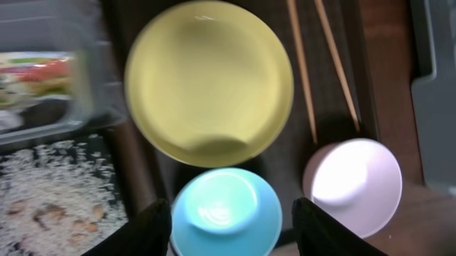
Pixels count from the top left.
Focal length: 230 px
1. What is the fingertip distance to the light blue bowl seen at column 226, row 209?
Distance is 205 mm.
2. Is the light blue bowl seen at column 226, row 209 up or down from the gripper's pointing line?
Move the gripper down.
